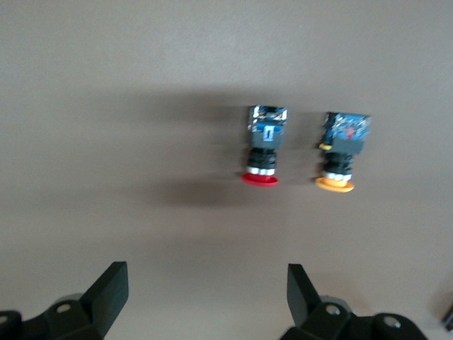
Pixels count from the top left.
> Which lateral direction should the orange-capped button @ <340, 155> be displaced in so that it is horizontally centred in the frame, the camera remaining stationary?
Left.
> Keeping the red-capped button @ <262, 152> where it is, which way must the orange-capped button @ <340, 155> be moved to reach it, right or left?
Left.
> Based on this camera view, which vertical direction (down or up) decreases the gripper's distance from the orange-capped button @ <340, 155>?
Up.
